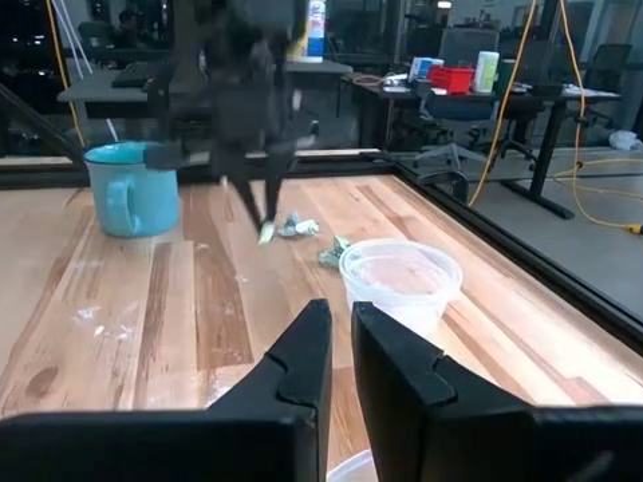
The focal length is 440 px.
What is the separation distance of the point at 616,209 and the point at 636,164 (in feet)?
4.790

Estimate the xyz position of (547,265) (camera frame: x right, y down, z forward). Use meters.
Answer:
(0.249, 0.027, 0.485)

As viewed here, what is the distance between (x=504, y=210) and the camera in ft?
9.683

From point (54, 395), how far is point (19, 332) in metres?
0.091

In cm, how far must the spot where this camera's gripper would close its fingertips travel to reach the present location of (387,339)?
2.8

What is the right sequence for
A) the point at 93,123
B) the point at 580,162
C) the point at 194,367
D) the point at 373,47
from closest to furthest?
the point at 194,367
the point at 93,123
the point at 373,47
the point at 580,162

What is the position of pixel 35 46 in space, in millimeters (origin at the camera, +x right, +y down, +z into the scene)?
(-2111, -1438, 3084)

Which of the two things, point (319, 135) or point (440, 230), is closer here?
point (319, 135)

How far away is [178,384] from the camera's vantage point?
0.312m

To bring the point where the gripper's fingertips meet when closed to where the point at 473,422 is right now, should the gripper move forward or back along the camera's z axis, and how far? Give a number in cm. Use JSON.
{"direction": "back", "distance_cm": 6.2}

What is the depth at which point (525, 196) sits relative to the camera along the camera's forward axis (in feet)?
10.558

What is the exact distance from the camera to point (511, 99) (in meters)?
2.923

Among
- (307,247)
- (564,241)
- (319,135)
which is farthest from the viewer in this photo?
(564,241)

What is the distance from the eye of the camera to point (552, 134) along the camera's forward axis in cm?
298.9

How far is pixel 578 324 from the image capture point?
16.19 inches

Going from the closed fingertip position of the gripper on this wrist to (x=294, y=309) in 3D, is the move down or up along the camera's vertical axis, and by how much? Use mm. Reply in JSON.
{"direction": "down", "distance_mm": 46}

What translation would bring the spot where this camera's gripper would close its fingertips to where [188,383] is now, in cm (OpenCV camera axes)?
(-10.5, 8.6, 20.5)

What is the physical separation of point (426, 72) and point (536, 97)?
30.30 inches

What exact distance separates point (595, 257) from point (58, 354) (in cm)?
269.2

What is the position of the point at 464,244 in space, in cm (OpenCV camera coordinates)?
(18.0, 0.4, 55.3)

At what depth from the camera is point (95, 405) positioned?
0.949ft

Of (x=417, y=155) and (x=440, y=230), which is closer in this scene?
(x=440, y=230)

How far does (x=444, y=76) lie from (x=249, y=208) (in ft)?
8.617

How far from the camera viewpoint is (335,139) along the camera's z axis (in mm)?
383

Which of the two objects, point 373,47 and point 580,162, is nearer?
point 373,47

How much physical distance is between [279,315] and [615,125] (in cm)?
499.1

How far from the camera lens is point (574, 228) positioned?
9.042 ft
